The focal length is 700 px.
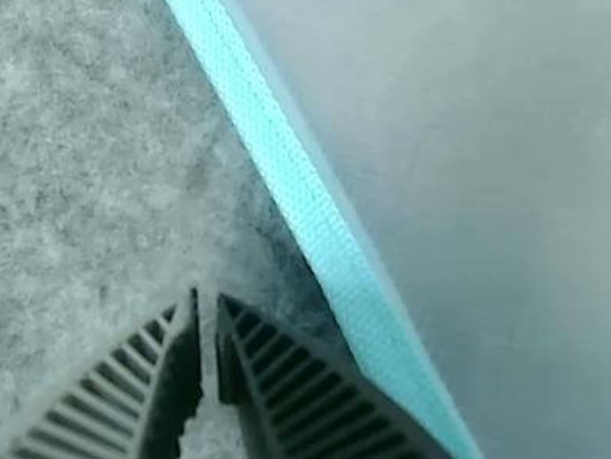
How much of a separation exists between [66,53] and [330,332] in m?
0.093

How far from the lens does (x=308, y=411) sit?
0.312 feet

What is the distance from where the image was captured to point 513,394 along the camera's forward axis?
13.9 cm

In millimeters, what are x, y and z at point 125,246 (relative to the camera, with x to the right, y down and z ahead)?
(-40, 4, 154)

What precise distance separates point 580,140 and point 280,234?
65mm

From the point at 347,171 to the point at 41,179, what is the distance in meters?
0.071

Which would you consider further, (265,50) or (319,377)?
(265,50)

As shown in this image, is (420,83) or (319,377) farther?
(420,83)

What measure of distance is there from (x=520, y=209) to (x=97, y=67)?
0.337ft

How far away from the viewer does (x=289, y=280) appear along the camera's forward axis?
5.86 inches

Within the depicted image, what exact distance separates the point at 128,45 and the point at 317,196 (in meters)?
0.066

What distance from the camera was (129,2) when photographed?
0.556 feet

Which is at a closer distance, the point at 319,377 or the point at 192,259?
the point at 319,377

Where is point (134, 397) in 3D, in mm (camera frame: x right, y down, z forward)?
(-24, 23, 97)

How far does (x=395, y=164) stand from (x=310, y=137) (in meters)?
0.019

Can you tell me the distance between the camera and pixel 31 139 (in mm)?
166

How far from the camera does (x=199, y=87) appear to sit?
163 millimetres

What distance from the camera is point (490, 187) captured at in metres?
0.146

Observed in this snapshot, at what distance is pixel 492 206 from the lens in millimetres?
146

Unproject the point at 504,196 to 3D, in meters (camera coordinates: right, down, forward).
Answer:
(0.041, -0.007, 0.146)

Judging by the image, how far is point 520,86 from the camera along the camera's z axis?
15.0 cm
